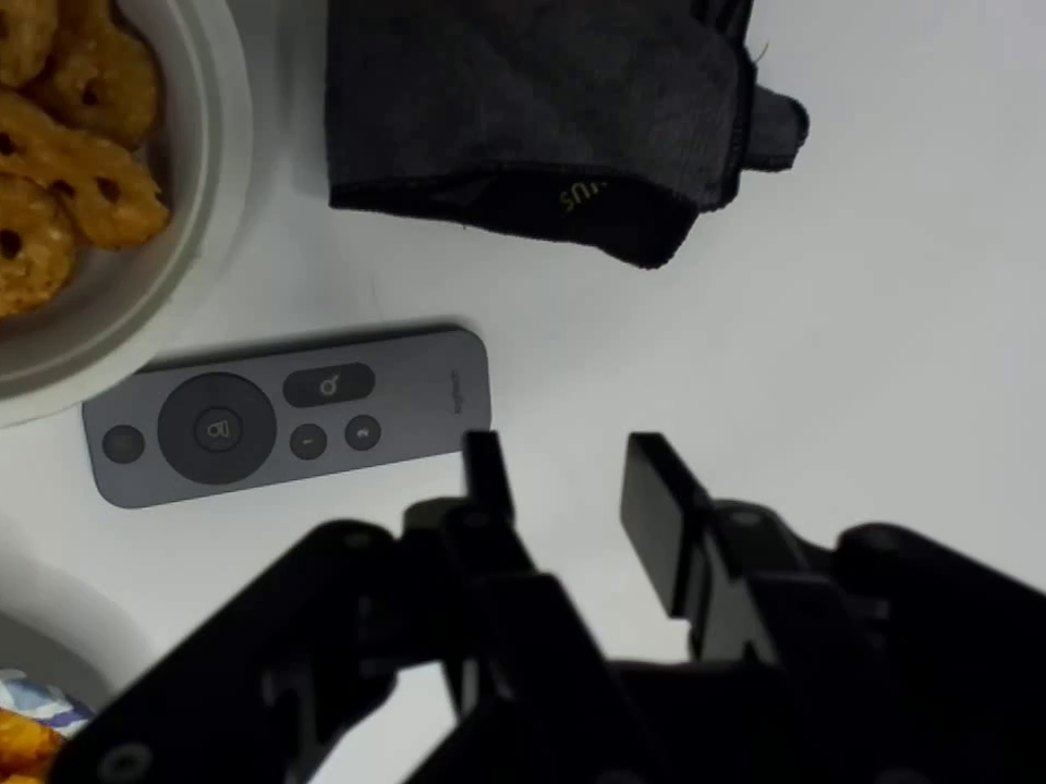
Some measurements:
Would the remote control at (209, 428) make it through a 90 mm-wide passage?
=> Yes
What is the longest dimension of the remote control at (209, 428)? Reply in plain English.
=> Somewhere around 140 mm.
